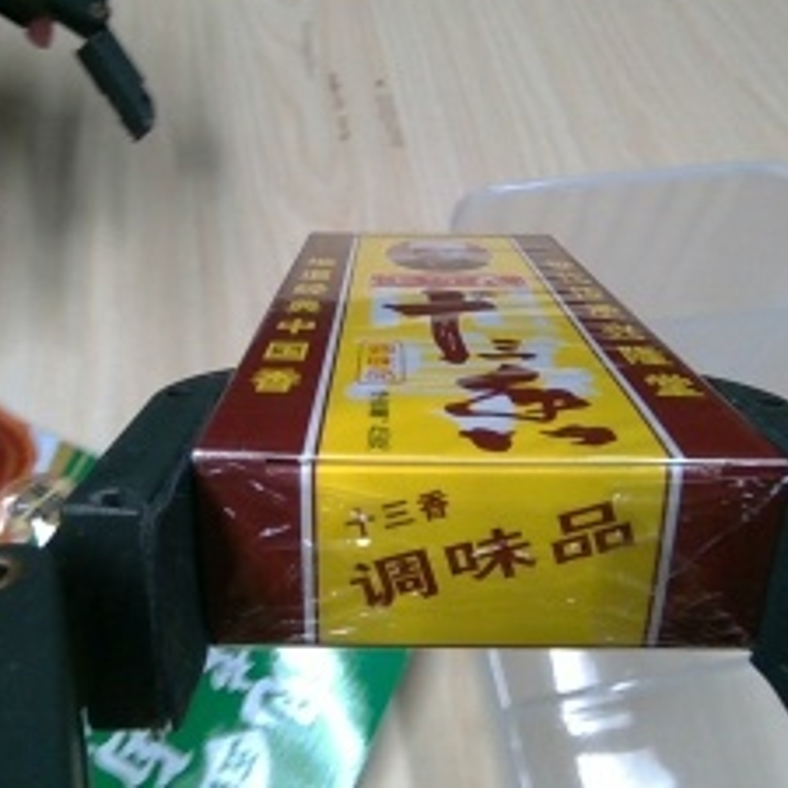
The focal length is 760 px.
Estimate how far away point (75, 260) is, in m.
0.327
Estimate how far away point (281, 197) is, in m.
0.352
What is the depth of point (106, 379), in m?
0.298
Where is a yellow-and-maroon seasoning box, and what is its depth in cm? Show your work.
Location: (488, 481)
Edges: (204, 439), (761, 439)
Size in the image = 761 − 204 = 557 px
True size ≈ 5.8 cm
Depth = focal length × true size ÷ size in the image = 760 × 5.8 ÷ 557 = 7.9 cm
